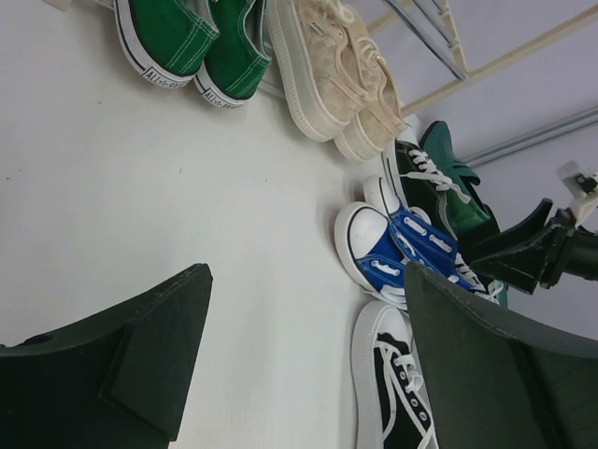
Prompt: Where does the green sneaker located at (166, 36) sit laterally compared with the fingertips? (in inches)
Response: 4.4 in to the left.

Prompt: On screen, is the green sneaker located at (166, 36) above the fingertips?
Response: Yes.

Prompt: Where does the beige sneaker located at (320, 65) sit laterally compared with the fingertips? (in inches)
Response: 0.6 in to the right.

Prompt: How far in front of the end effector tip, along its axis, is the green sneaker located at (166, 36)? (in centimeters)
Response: Approx. 21.8 cm.

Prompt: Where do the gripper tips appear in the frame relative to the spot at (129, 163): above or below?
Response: Below.

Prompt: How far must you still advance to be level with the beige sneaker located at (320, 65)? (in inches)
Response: 13.3 in.

